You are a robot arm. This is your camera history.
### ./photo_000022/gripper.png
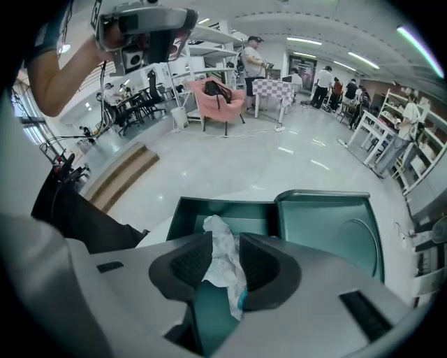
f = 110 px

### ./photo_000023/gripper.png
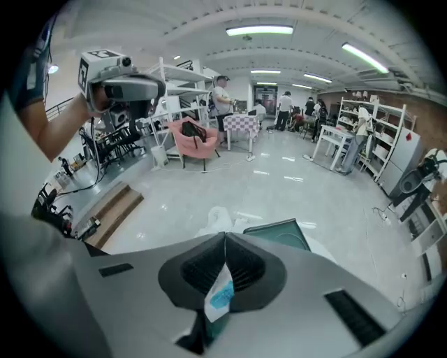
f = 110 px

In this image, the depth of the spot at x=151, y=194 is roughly 1.5 meters.
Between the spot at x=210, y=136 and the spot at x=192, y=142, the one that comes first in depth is the spot at x=192, y=142.
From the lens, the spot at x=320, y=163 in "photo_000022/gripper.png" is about 1.2 meters away.
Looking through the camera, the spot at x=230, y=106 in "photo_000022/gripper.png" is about 1.4 meters away.
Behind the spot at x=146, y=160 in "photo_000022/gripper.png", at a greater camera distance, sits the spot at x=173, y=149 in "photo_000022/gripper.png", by 0.3 meters.
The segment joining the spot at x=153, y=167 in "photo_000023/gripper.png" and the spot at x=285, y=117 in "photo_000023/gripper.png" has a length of 5.2 meters.
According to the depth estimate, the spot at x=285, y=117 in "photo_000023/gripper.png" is 3.9 meters from the camera.
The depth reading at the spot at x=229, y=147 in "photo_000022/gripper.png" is 1.5 meters.
